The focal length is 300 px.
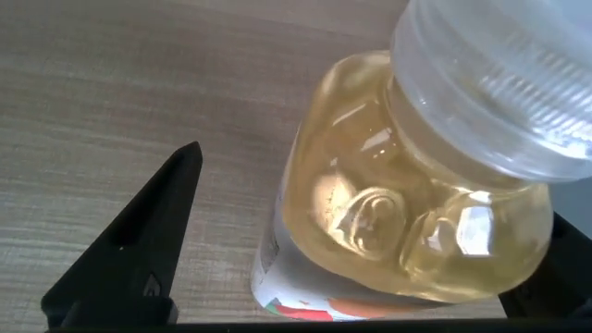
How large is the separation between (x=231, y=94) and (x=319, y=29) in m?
0.12

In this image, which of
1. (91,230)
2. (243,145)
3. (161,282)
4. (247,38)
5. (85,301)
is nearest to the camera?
(85,301)

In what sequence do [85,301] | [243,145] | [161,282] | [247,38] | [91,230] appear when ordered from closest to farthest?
[85,301]
[161,282]
[91,230]
[243,145]
[247,38]

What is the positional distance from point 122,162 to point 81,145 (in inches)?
1.12

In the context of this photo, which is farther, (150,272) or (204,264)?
(204,264)

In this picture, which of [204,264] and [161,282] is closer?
[161,282]

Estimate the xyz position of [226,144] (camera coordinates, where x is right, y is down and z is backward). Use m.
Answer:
(-0.048, -0.014, -0.214)

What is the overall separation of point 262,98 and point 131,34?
0.394ft

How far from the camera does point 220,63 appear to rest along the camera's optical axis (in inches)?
9.80

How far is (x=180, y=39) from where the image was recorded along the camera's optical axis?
0.25m

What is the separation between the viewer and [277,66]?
10.25 inches

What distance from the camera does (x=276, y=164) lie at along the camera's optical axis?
0.21 meters

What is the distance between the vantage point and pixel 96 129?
200mm

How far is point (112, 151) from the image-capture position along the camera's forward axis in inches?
7.67

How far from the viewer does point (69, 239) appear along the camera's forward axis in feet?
0.54

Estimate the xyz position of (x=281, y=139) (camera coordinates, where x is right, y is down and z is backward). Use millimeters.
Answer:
(-9, -19, -225)

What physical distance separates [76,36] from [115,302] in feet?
0.82

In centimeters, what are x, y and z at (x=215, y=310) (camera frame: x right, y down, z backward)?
(-4.3, 8.0, -16.3)

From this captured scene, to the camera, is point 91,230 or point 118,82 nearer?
point 91,230

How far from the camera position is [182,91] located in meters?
0.23

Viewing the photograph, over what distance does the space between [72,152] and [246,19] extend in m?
0.18

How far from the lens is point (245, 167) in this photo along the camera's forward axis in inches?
8.19

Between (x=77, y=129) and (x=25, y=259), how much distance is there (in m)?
0.08
